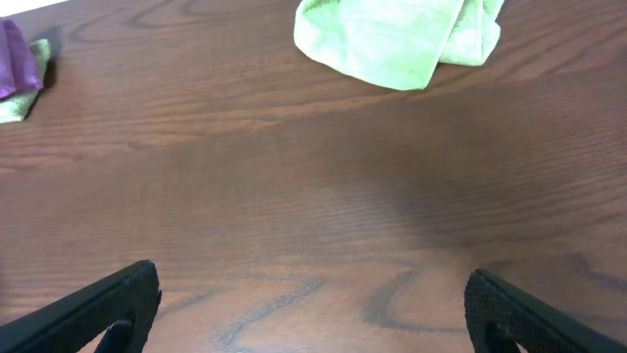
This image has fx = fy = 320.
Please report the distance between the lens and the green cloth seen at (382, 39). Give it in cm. About 36.0cm
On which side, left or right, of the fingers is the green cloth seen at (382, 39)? Right
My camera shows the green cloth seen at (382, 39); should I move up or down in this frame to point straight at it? Up
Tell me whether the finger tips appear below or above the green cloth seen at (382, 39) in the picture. Below
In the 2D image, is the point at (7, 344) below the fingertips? Yes
